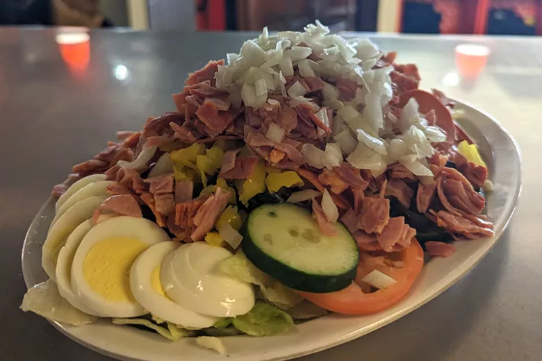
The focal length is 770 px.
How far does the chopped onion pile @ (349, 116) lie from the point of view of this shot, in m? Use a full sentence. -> The distance between the lens and the chopped onion pile @ (349, 116) is 0.39 m.
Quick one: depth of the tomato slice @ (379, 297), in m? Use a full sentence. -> The distance from the camera to the tomato slice @ (379, 297) is 0.34 m.
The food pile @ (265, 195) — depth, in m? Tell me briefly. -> The depth of the food pile @ (265, 195) is 0.38 m.
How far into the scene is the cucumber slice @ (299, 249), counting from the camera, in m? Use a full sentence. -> In camera coordinates, the cucumber slice @ (299, 249) has a depth of 0.35 m.
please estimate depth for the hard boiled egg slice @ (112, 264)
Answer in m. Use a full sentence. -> In this image, the depth of the hard boiled egg slice @ (112, 264) is roughly 0.34 m.
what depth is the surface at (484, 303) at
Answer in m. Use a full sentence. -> Judging by eye, the surface at (484, 303) is 0.38 m from the camera.
